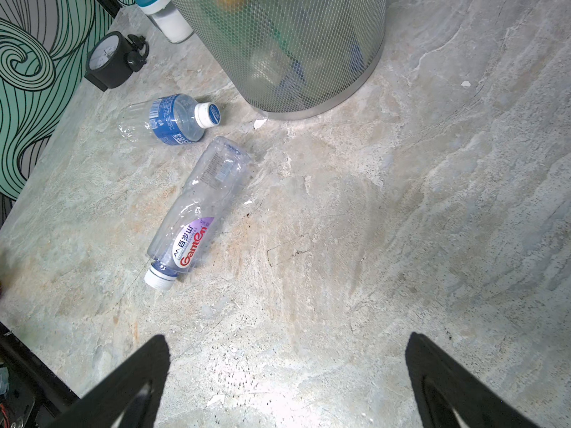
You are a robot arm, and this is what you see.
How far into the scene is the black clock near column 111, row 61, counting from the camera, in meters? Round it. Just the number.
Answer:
0.48
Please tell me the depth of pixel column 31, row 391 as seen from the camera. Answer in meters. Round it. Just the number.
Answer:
0.34
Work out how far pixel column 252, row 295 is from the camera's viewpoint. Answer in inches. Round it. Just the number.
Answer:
11
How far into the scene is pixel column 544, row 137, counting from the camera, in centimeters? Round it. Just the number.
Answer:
22
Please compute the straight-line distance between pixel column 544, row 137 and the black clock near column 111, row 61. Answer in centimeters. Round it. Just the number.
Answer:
68
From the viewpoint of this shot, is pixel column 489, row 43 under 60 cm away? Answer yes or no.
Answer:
Yes
